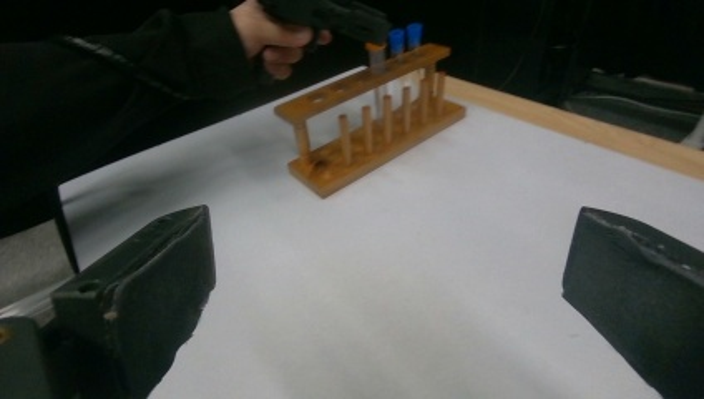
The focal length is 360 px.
- distance camera point (605, 34)
(in cm) Round it. Tell me briefly.
- Its depth is about 168 centimetres.
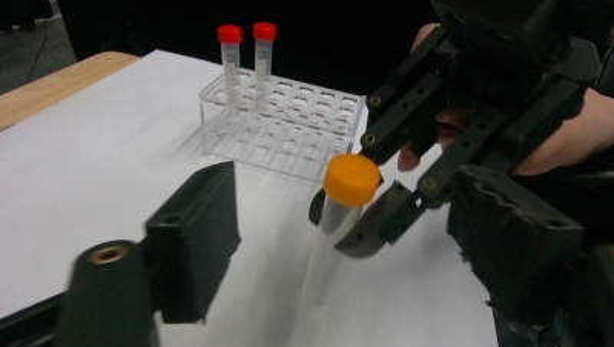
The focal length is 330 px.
- distance camera point (22, 264)
(in cm) Round it. Tell me briefly.
- Its depth is about 24 centimetres.
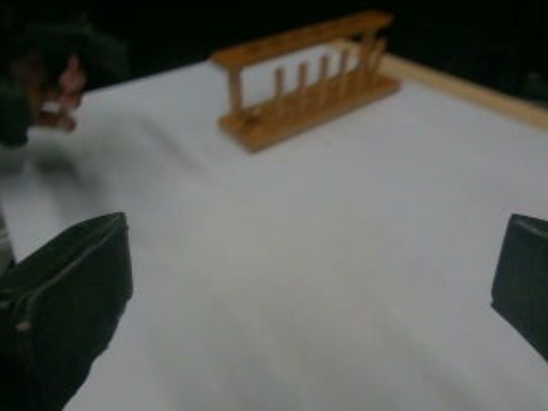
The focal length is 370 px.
- distance camera point (168, 148)
(in cm) Round it. Tell me briefly.
- Its depth is about 40 centimetres.
